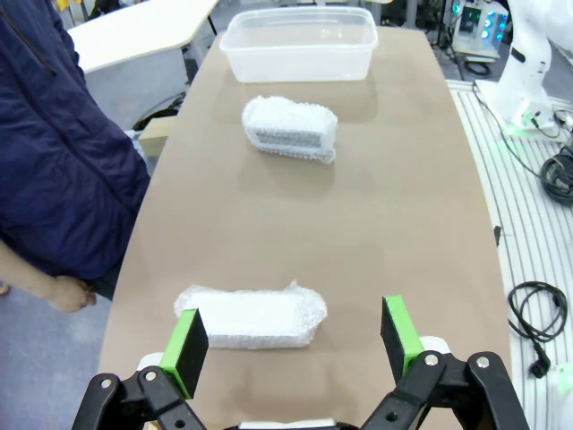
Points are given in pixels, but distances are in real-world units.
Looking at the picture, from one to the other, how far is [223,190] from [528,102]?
0.788m

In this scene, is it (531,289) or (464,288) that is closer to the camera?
(464,288)

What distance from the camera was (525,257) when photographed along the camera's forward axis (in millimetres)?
552

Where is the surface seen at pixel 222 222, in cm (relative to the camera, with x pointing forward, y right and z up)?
(50.7, -10.5, -0.4)

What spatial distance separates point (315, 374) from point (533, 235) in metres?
0.565

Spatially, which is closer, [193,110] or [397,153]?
[397,153]

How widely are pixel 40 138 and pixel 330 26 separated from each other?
0.678 meters

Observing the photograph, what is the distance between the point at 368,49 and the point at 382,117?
14.0 centimetres

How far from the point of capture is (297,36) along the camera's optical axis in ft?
2.409

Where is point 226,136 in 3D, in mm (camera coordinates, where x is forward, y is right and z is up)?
(604, -119, 161)

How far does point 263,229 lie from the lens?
1.620ft

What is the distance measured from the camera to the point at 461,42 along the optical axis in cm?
215.9

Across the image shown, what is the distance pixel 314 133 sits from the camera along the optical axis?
1.612ft

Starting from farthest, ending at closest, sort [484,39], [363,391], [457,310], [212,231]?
1. [484,39]
2. [212,231]
3. [457,310]
4. [363,391]

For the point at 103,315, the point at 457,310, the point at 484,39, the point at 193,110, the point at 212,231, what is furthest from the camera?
the point at 484,39

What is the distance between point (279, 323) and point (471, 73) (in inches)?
100.25

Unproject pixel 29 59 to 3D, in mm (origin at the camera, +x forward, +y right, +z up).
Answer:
(332, -392, 243)

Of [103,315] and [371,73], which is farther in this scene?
[103,315]

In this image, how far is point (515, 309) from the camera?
1.611 ft

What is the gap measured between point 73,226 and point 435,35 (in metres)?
2.771

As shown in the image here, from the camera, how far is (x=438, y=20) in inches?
82.21

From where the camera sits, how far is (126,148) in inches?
24.63

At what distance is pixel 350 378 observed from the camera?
14.69 inches
